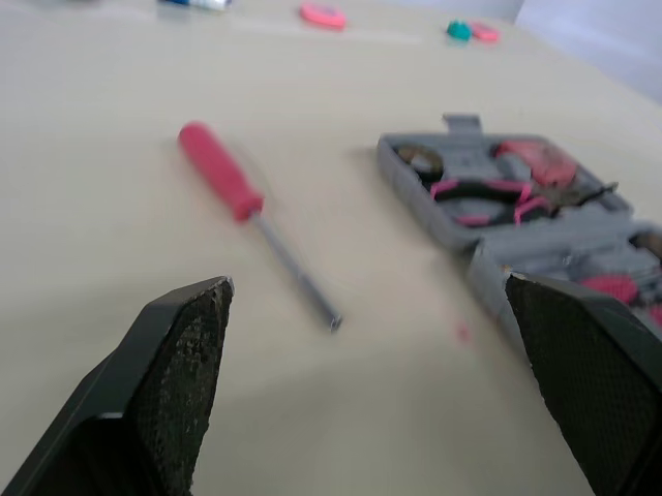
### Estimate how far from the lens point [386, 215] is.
249 millimetres

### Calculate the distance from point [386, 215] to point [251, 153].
97 millimetres

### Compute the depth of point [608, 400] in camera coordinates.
66 millimetres

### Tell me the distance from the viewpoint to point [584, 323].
72 millimetres

